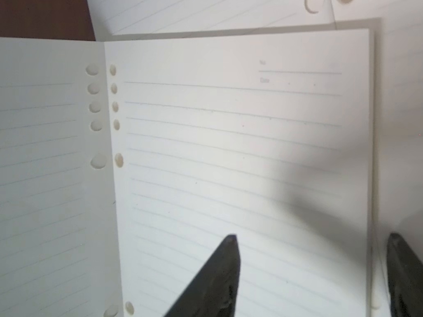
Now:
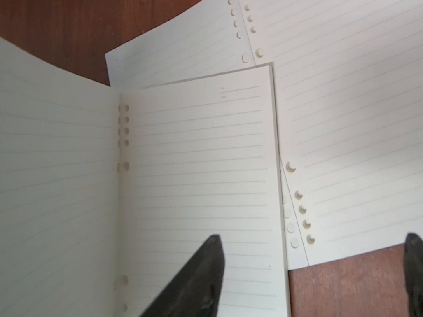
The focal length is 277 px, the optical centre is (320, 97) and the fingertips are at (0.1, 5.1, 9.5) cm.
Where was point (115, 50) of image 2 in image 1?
out of view
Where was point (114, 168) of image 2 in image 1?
[99, 162]
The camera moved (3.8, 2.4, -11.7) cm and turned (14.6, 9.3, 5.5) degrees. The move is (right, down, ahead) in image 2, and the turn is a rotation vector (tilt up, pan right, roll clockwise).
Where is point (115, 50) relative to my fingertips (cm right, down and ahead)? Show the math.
Same point in image 1: out of view, so can't triangulate
Estimated depth ≈ 25.6 cm
Right of the camera ≈ -19.0 cm
Down from the camera ≈ -4.1 cm
From the fingertips = (right, down, depth) − fingertips = (-19.0, -4.1, 25.6) − (0.1, 5.1, 9.5) = (-19.1, -9.2, 16.1) cm
Between the fingers? no
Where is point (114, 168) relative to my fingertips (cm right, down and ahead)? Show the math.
Same point in image 1: (99, 162)
Lens distortion: small
Without the rotation = (99, 162) rotated by (-14.6, -9.3, -5.5) degrees = (-9, 295)
Disparity in y = 295 − 168 = 127 px
Pixels from centre = 295 − 97 = 198 px
Depth = (focal length × move down − pixels from centre × move ahead) ÷ disparity = (277 × 2.4 − 198 × (-11.7)) ÷ 127 = (664.8 − (-2316.6)) ÷ 127 = 2981.4 ÷ 127 = 23.5 cm
Right of the camera ≈ -17.5 cm
Down from the camera ≈ 5.7 cm
From the fingertips = (right, down, depth) − fingertips = (-17.5, 5.7, 23.5) − (0.1, 5.1, 9.5) = (-17.6, 0.6, 14.0) cm
Between the fingers? no
